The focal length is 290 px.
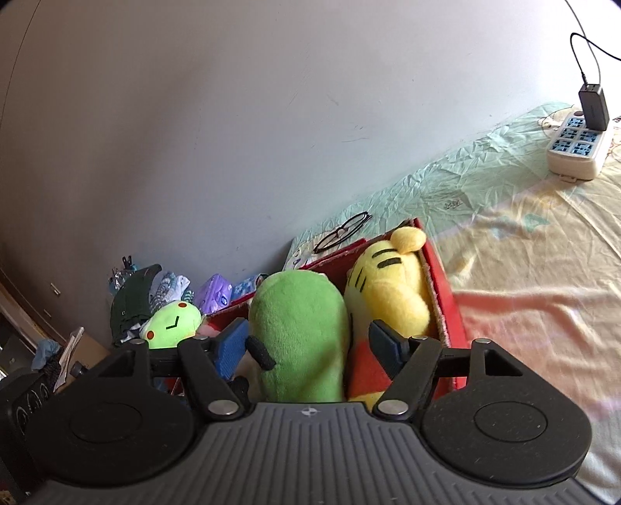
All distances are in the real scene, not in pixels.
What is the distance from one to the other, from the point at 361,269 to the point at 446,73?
1.651 ft

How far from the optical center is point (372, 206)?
0.589 meters

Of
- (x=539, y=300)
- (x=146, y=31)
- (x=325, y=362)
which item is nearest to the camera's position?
(x=325, y=362)

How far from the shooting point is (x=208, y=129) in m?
0.594

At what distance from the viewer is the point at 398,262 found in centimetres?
18.8

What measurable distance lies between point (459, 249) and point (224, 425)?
37.1 centimetres

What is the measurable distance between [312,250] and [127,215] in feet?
2.022

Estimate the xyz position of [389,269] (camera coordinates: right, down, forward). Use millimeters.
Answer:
(51, 12, 185)

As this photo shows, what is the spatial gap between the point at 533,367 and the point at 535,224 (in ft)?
0.623

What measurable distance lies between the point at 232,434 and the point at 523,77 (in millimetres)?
717

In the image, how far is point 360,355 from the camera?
0.599 ft

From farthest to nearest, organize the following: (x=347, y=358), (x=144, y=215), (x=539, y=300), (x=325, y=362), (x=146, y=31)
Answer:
(x=144, y=215) > (x=146, y=31) > (x=539, y=300) > (x=347, y=358) > (x=325, y=362)

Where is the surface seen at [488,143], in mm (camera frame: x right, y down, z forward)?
(355, -216, 469)

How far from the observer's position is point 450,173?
0.492 metres

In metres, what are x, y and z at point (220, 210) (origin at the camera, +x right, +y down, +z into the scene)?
(-0.237, -0.107, 0.724)

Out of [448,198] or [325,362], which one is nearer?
[325,362]

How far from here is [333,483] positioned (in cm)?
3.6

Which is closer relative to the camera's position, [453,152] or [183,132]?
[453,152]

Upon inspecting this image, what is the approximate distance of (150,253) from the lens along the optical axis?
0.863 meters

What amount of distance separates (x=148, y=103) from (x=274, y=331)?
26.71 inches

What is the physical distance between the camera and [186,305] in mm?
550

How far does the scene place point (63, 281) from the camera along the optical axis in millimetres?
1111

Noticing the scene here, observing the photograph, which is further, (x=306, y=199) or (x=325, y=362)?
(x=306, y=199)
